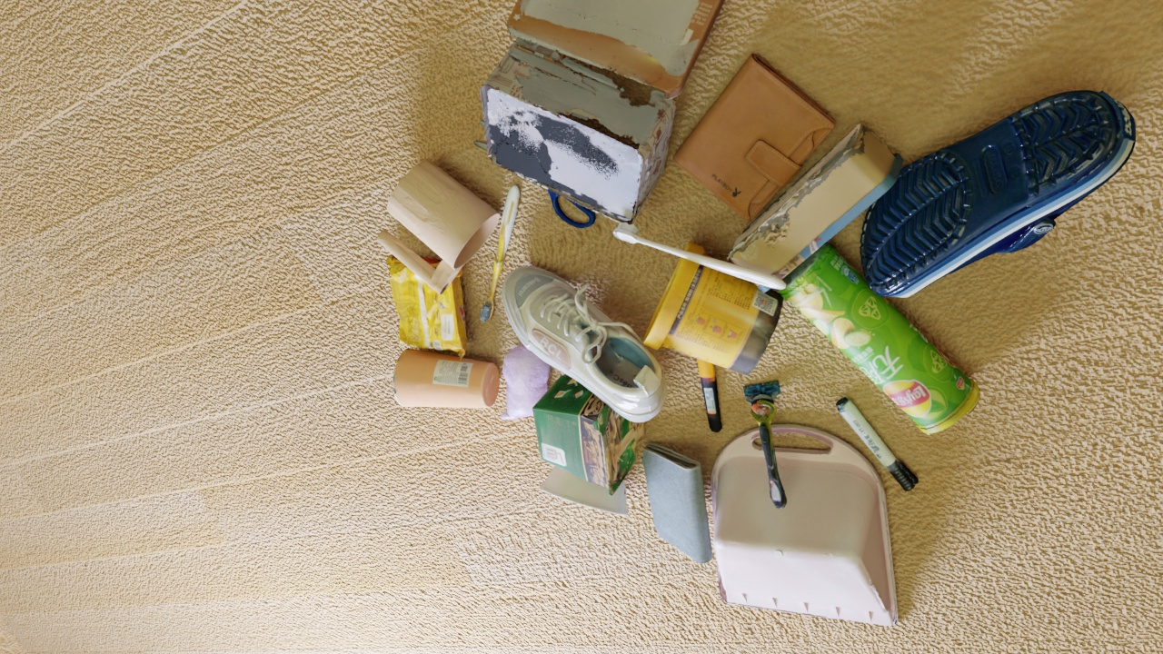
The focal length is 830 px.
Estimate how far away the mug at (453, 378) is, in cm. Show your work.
Edges: (393, 377), (499, 379)
Real size ≈ 13.9 cm
Size in the image = √((499 − 393)² + (379 − 377)²) = 106 px
Depth = focal length × real size / size in the image = 830 × 13.9 / 106 = 108.8 cm
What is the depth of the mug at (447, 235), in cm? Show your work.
Edges: (392, 190), (472, 256)
Real size ≈ 12.1 cm
Size in the image = √((472 − 392)² + (256 − 190)²) = 104 px
Depth = focal length × real size / size in the image = 830 × 12.1 / 104 = 96.6 cm
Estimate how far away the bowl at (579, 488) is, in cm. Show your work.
Edges: (540, 485), (626, 502)
Real size ≈ 11.2 cm
Size in the image = √((626 − 540)² + (502 − 485)²) = 88 px
Depth = focal length × real size / size in the image = 830 × 11.2 / 88 = 105.6 cm
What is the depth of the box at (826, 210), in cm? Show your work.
Edges: (748, 268), (883, 142)
Real size ≈ 17.6 cm
Size in the image = √((883 − 748)² + (268 − 142)²) = 185 px
Depth = focal length × real size / size in the image = 830 × 17.6 / 185 = 79.0 cm
